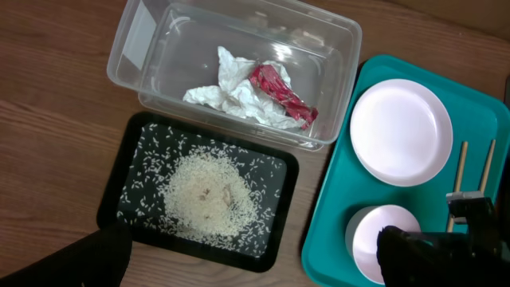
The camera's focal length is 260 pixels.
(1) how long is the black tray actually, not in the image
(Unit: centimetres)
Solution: 28.6 cm
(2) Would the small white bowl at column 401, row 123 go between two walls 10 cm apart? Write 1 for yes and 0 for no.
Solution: 0
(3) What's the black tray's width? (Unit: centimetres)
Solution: 20.0 cm
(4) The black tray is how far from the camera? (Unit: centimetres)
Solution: 40.7 cm
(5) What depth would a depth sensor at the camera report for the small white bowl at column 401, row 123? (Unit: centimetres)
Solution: 46.5 cm
